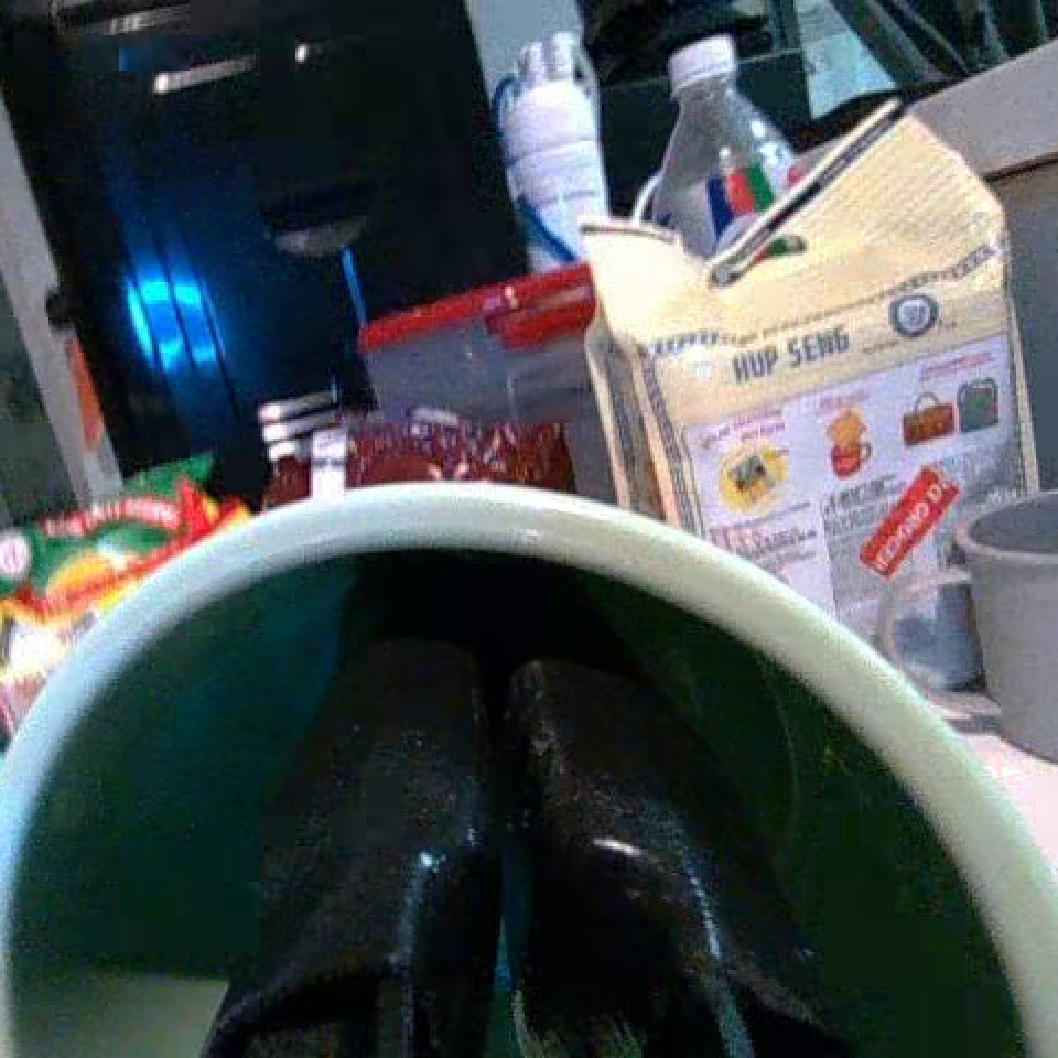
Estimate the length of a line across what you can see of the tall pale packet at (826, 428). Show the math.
Real size ≈ 19.2 cm
Edges: (776, 201), (871, 629)
Size in pixels = √((871 - 776)² + (629 - 201)²) = 438 px
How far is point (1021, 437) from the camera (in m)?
0.35
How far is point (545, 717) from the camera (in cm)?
6.2
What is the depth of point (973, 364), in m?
0.34
